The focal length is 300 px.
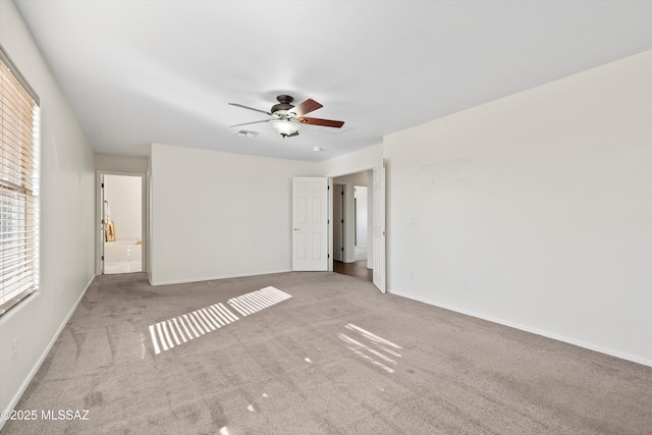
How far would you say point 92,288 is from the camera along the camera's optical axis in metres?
5.18

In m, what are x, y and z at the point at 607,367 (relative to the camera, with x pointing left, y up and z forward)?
(-2.33, -1.24, 2.48)

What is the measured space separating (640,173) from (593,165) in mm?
328

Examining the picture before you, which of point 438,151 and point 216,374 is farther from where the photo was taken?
point 438,151

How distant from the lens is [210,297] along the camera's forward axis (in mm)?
4602

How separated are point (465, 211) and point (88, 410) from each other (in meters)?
4.06

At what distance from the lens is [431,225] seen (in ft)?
14.1

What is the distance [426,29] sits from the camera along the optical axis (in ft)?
7.28

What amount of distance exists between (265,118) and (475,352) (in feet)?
12.0

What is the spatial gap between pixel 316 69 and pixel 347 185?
18.6ft

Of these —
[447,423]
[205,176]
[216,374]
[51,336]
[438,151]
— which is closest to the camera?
[447,423]

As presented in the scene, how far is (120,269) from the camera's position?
23.1 ft

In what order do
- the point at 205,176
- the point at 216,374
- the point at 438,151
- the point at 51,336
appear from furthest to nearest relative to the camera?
the point at 205,176 > the point at 438,151 > the point at 51,336 > the point at 216,374

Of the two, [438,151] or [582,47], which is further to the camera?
[438,151]

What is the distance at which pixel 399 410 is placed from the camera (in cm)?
192

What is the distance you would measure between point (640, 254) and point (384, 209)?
2.95 m

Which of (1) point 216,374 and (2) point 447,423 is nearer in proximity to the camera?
(2) point 447,423

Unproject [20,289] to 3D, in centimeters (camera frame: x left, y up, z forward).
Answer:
(221, -52, 217)

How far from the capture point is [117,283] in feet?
18.3

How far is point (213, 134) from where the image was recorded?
16.1 feet

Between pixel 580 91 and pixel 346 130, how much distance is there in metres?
2.80

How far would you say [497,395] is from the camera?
2072 millimetres

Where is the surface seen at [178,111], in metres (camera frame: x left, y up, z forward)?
(1.87, 1.35, 3.81)
